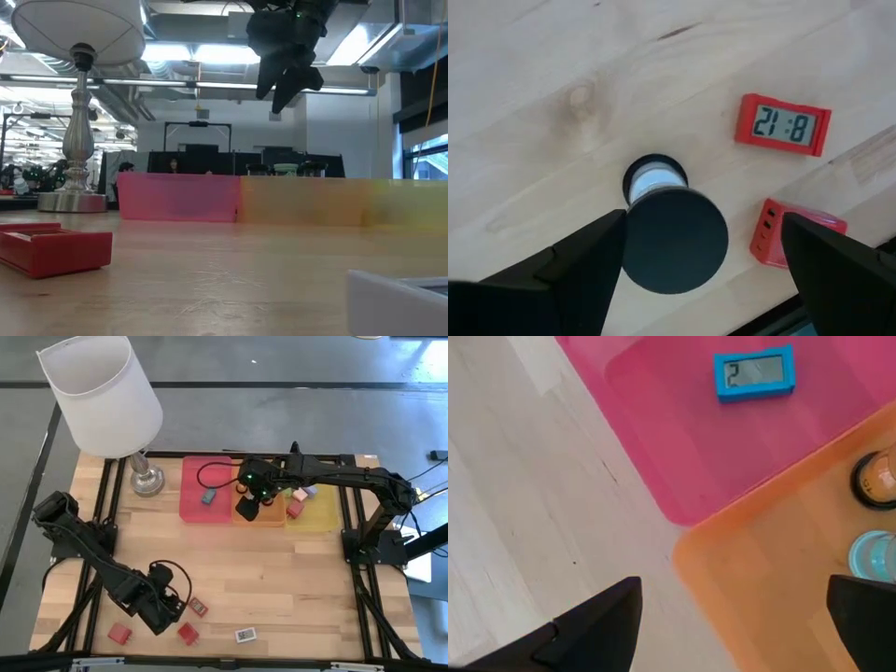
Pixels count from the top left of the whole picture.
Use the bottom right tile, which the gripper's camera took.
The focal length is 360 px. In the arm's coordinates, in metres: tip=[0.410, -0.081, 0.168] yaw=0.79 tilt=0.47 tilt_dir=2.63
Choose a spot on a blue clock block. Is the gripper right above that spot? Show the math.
Blue clock block: pixel (754, 371)
Spot straight below the gripper: (750, 575)
Offset right in the image ~ 0.006 m
Offset up in the image ~ 0.163 m
Image right, in the arm's axes = (cos(yaw), sin(yaw)) = (cos(0.79), sin(0.79)) = (0.704, 0.710)
Image up, in the arm's axes = (-sin(yaw), cos(yaw)) = (-0.710, 0.704)
Move = offset right * image right + offset up * image up = 0.006 * (0.704, 0.710) + 0.163 * (-0.710, 0.704) = (-0.112, 0.119) m
Target = tip + move = (0.410, -0.081) + (-0.112, 0.119) = (0.298, 0.038) m
Length of the move = sqrt((-0.112)**2 + 0.119**2) = 0.163 m
Lined up (within 0.02 m)? 0.163 >= 0.02, so no
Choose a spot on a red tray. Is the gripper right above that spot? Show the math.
Red tray: pixel (653, 402)
Spot straight below the gripper: (750, 575)
Offset right in the image ~ -0.080 m
Offset up in the image ~ 0.149 m
Image right, in the arm's axes = (cos(yaw), sin(yaw)) = (cos(0.79), sin(0.79)) = (0.704, 0.710)
Image up, in the arm's axes = (-sin(yaw), cos(yaw)) = (-0.710, 0.704)
Move = offset right * image right + offset up * image up = -0.080 * (0.704, 0.710) + 0.149 * (-0.710, 0.704) = (-0.162, 0.048) m
Target = tip + move = (0.410, -0.081) + (-0.162, 0.048) = (0.248, -0.033) m
Length of the move = sqrt((-0.162)**2 + 0.048**2) = 0.169 m
Lined up (within 0.02 m)? 0.169 >= 0.02, so no
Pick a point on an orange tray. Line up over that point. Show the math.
Orange tray: pixel (797, 609)
Spot straight below the gripper: (750, 575)
Offset right in the image ~ 0.037 m
Offset up in the image ~ -0.026 m
Image right, in the arm's axes = (cos(yaw), sin(yaw)) = (cos(0.79), sin(0.79)) = (0.704, 0.710)
Image up, in the arm's axes = (-sin(yaw), cos(yaw)) = (-0.710, 0.704)
Move = offset right * image right + offset up * image up = 0.037 * (0.704, 0.710) + (-0.026) * (-0.710, 0.704) = (0.045, 0.008) m
Target = tip + move = (0.410, -0.081) + (0.045, 0.008) = (0.455, -0.073) m
Length of the move = sqrt(0.045**2 + 0.008**2) = 0.046 m
Lined up to begin with (within 0.02 m)? 0.046 >= 0.02, so no
